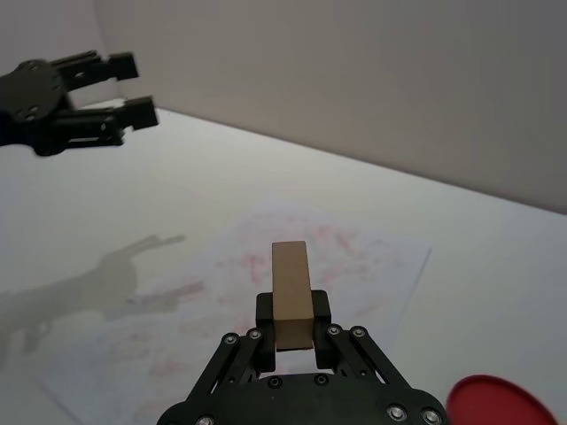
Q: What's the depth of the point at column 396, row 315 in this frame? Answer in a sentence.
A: Seen from the camera, the point at column 396, row 315 lies at a depth of 0.285 meters.
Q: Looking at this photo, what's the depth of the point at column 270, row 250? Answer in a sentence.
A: The camera sees the point at column 270, row 250 at a depth of 0.349 meters.
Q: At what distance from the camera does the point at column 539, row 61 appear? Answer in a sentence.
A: In camera coordinates, the point at column 539, row 61 has a depth of 0.387 meters.
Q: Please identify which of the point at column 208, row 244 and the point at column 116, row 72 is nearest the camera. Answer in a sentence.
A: Of the point at column 208, row 244 and the point at column 116, row 72, the camera is closer to the point at column 116, row 72.
